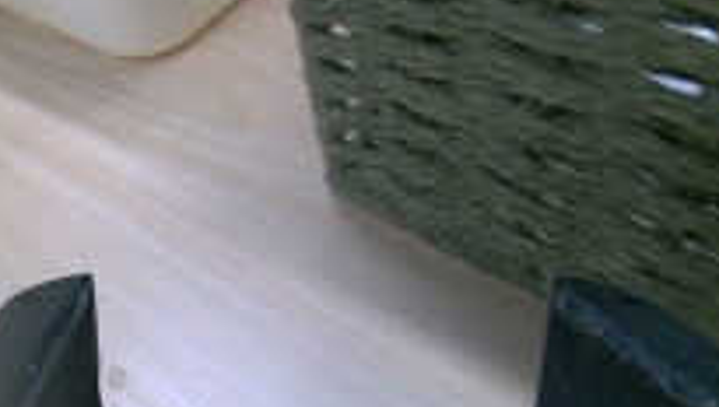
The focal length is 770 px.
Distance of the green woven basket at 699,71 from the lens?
12.5 centimetres
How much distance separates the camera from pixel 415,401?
17.2 centimetres
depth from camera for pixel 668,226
14.8 centimetres
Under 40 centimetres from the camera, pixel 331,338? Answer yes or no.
yes
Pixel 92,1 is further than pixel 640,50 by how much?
12.3 centimetres
